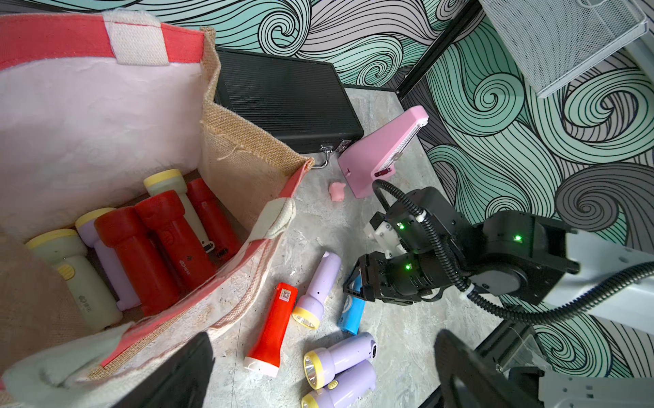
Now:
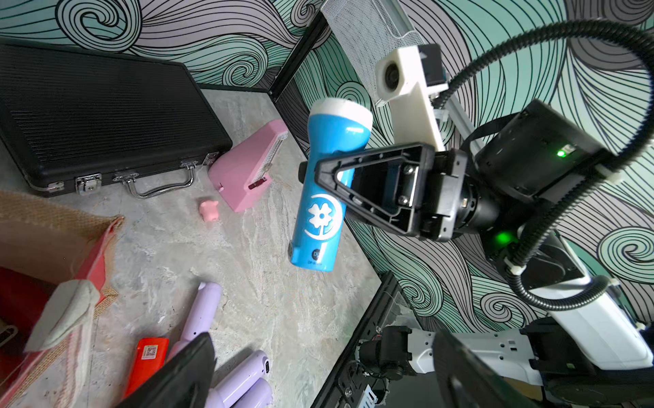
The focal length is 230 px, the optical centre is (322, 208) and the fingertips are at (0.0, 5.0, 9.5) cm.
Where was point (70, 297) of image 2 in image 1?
[280, 207]
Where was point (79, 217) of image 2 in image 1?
[286, 153]
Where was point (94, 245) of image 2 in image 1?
[289, 179]
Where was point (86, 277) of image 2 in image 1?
[290, 196]
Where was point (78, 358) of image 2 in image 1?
[268, 263]
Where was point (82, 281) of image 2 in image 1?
[288, 198]
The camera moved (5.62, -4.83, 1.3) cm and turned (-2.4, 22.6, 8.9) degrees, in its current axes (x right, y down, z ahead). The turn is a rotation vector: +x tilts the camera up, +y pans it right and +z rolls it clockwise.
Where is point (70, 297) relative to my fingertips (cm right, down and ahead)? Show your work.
Same point in image 1: (280, 207)
Lens distortion: small
Without the rotation = (280, 207) rotated by (2.4, -22.6, -8.9) degrees = (173, 212)
Parallax in x = 173 - 70 = 103 px
Pixels from centre = 173 - 322 = -149 px
Depth = (focal length * move right - pixels from centre * move ahead) / parallax = (230 * 5.62 - (-149) * 1.3) / 103 = (1292.6 - (-193.7)) / 103 = 1486.3 / 103 = 14.4 cm
Right of the camera ~ -15.9 cm
Down from the camera ~ 5.3 cm
From the fingertips = (right, down, depth) - fingertips = (-15.9, 5.3, 14.4) - (0.0, 5.0, 9.5) = (-15.9, 0.3, 4.9) cm
Between the fingers? no
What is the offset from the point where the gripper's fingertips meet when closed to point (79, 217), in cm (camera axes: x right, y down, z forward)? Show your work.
Same point in image 1: (286, 153)
Lens distortion: small
Without the rotation = (286, 153) rotated by (2.4, -22.6, -8.9) degrees = (169, 148)
Parallax in x = 169 - 79 = 90 px
Pixels from centre = 169 - 322 = -153 px
Depth = (focal length * move right - pixels from centre * move ahead) / parallax = (230 * 5.62 - (-153) * 1.3) / 90 = (1292.6 - (-198.9)) / 90 = 1491.5 / 90 = 16.6 cm
Right of the camera ~ -17.7 cm
Down from the camera ~ 0.6 cm
From the fingertips = (right, down, depth) - fingertips = (-17.7, 0.6, 16.6) - (0.0, 5.0, 9.5) = (-17.7, -4.4, 7.1) cm
Between the fingers? no
